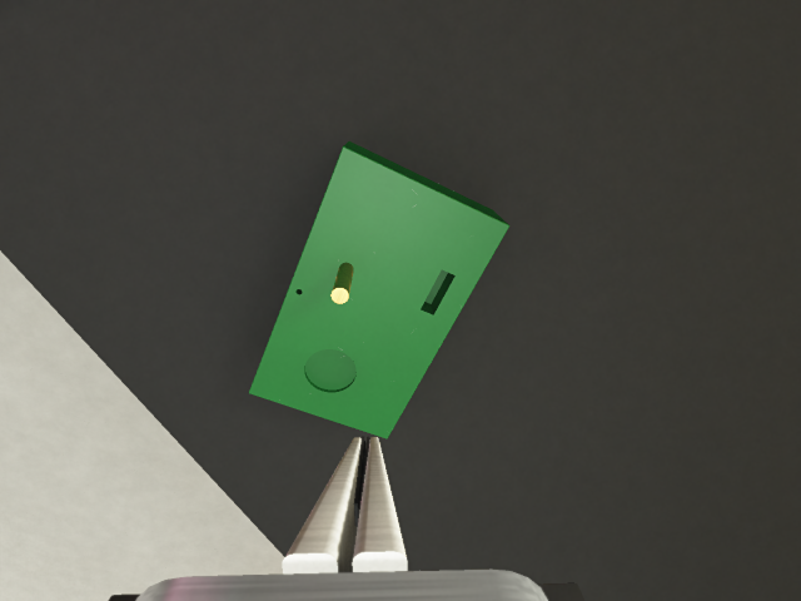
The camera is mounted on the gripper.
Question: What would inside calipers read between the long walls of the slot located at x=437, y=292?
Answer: 1.0 centimetres

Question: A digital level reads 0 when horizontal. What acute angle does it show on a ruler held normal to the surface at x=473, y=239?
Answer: 90 deg

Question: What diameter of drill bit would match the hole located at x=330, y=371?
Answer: 3.8 centimetres

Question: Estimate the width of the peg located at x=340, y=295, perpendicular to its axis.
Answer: 1.0 centimetres

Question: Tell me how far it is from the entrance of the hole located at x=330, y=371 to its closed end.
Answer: 0.3 centimetres

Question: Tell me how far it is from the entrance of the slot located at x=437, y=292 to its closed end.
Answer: 1.8 centimetres

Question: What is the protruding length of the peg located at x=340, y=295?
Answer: 4.3 centimetres

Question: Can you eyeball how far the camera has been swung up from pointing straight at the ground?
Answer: 25 deg

